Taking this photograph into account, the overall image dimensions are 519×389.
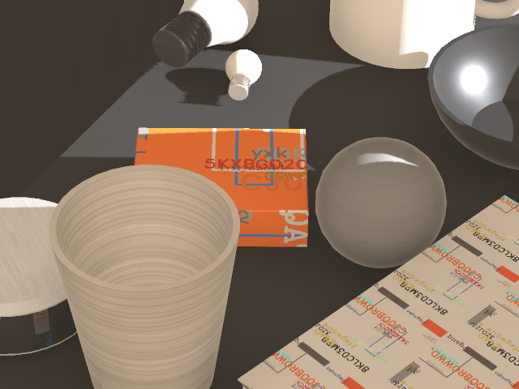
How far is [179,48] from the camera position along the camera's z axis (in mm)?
874

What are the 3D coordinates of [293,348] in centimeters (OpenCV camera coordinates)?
(1.6, 7.1, 68.8)

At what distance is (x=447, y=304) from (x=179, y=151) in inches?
7.00

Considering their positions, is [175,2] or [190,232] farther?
[175,2]

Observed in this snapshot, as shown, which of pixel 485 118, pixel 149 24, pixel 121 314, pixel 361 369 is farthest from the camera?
pixel 149 24

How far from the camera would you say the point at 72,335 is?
72.7 cm

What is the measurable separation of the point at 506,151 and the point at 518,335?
13.3 centimetres

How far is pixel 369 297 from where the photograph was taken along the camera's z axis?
0.71 meters

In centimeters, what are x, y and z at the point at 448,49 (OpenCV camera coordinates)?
(10.9, -8.4, 85.7)

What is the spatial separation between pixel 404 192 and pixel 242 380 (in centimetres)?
12.9

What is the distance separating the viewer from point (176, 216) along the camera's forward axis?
695 mm

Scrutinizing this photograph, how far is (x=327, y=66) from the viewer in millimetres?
908

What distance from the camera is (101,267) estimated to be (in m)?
0.70

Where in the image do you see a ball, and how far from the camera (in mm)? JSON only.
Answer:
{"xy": [380, 202], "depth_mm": 727}

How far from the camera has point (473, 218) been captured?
75.8 cm

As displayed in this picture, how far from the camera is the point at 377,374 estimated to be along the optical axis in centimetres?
67.6

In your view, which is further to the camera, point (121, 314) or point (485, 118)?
point (485, 118)

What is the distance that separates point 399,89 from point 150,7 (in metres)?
0.75
